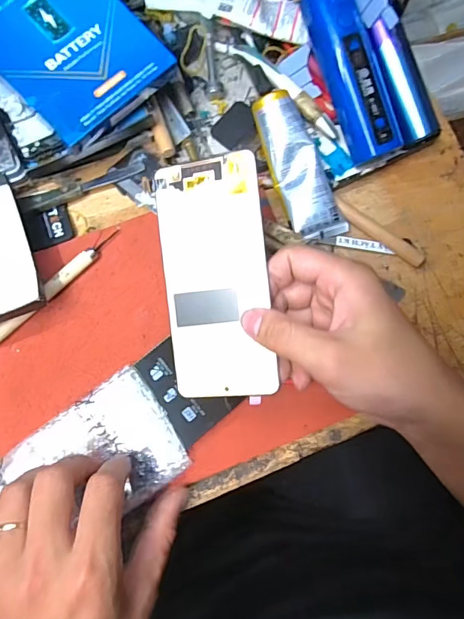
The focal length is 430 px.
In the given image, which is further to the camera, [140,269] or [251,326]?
[140,269]

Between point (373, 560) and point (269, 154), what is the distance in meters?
0.370

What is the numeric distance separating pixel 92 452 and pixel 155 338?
0.298 ft

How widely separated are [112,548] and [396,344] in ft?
0.610

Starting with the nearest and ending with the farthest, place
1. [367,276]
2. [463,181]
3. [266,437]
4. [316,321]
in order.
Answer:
[367,276] → [316,321] → [266,437] → [463,181]

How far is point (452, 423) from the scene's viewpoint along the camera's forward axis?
0.238 metres

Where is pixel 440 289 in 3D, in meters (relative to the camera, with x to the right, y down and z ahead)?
(0.164, -0.016, 0.344)

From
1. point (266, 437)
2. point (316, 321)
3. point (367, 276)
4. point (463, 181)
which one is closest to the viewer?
point (367, 276)

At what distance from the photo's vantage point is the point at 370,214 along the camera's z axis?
354mm

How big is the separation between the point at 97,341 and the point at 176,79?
0.714ft

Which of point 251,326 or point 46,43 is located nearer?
point 251,326

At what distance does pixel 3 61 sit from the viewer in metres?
0.292

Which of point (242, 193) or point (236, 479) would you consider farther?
point (236, 479)

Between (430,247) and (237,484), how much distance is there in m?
0.237

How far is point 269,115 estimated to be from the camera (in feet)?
1.069

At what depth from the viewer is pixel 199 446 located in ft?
1.016

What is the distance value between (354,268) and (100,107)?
0.202m

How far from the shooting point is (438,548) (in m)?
0.379

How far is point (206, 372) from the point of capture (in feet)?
0.944

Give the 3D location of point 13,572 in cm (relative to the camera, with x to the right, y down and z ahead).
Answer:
(-11.3, 13.6, 22.2)

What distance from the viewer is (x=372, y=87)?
1.052 feet

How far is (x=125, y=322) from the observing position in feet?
1.080

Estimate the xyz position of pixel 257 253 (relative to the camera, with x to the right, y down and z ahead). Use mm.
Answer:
(16, -35, 273)
